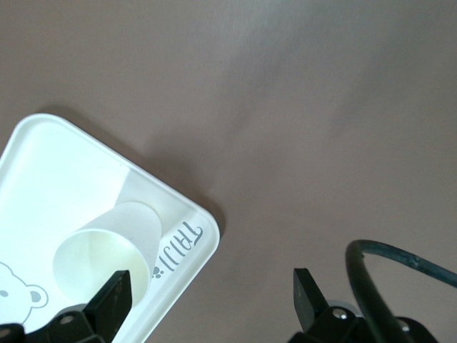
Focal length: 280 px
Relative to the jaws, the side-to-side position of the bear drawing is 22.9cm left.
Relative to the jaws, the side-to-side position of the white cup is 6.9cm left.
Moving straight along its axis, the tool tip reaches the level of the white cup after 4.0cm.
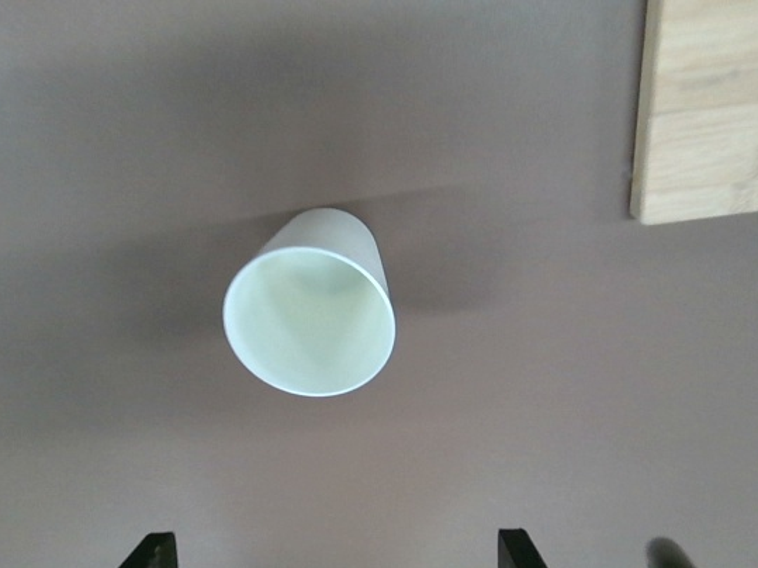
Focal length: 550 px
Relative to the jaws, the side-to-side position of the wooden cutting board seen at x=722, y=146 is 17.7cm right.
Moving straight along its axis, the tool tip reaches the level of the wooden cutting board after 10.7cm.
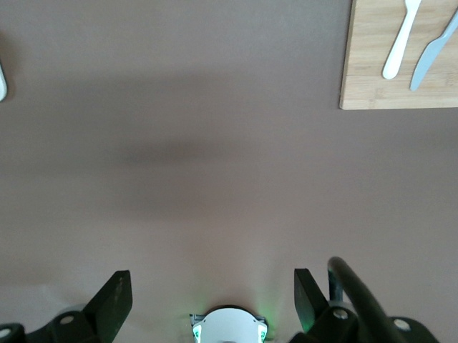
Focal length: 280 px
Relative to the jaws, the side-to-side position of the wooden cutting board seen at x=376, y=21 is 23.0cm right.
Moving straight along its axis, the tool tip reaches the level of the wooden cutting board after 27.3cm.
